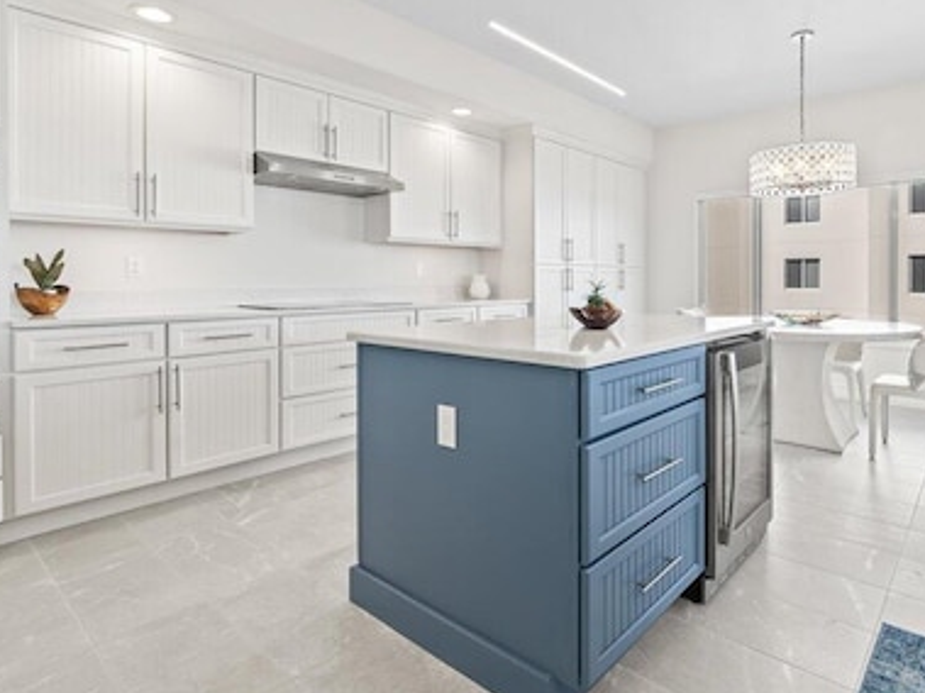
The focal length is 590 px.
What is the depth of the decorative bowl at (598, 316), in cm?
206.9
